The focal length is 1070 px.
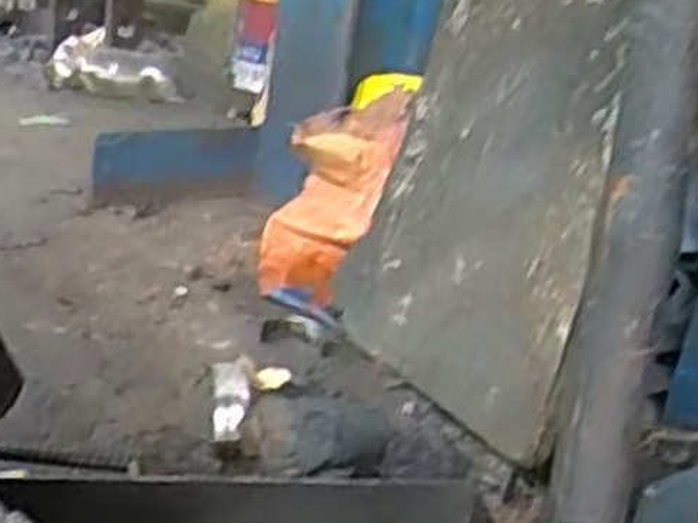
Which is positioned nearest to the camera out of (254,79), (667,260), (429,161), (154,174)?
(667,260)

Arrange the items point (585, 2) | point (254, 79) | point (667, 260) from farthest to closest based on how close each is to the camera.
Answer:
point (254, 79) > point (585, 2) > point (667, 260)

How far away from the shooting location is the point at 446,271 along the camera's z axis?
104.4 centimetres

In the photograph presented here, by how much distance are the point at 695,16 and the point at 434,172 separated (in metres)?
0.470

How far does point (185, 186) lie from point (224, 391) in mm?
562

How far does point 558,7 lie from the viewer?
94.4 centimetres

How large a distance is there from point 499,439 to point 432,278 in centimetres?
24.3

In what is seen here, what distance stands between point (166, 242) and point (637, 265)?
0.824m

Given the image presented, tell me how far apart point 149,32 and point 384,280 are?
1746 mm

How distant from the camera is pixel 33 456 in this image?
82.4 centimetres

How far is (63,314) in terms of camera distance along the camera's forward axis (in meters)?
1.149

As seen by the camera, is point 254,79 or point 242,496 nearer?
point 242,496

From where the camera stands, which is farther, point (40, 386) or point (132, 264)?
point (132, 264)

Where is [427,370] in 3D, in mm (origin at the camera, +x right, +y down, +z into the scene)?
(75, 105, 1037)

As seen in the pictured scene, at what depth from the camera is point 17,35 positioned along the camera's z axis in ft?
8.061

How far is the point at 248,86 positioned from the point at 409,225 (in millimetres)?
1091

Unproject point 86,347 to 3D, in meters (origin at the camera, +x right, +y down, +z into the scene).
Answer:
(-0.273, 0.090, 1.091)

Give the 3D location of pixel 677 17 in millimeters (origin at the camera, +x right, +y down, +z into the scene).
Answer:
(201, -150, 686)

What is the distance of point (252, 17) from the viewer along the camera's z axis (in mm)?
2277

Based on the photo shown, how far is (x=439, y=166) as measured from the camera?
1.128m

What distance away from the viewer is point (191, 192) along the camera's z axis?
1499 mm

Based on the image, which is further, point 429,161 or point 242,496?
point 429,161

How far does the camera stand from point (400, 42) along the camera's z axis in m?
1.450
